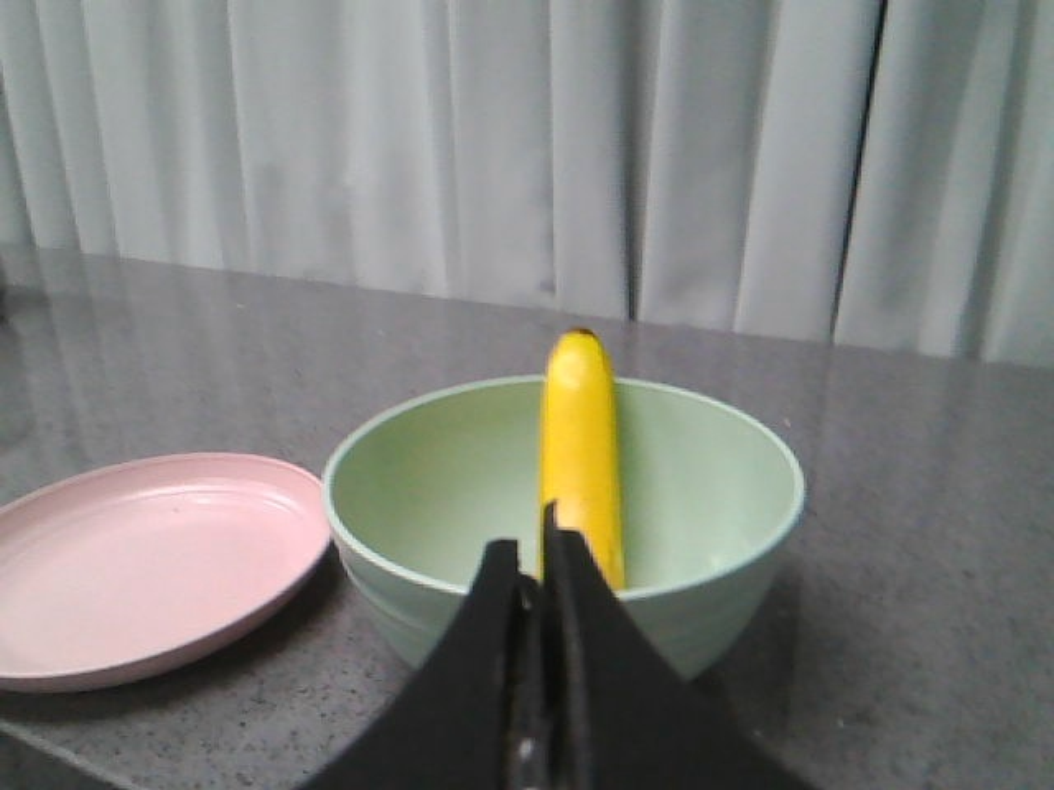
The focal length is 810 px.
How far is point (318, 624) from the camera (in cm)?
40.0
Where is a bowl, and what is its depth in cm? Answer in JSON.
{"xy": [433, 481], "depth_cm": 41.2}
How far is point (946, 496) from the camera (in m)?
0.508
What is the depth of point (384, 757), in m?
0.065
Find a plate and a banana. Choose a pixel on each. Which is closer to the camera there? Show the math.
Plate: at (144, 563), depth ≈ 44.8 cm
Banana: at (580, 443), depth ≈ 39.0 cm
Compare the depths: 39.0 < 44.8
Answer: banana
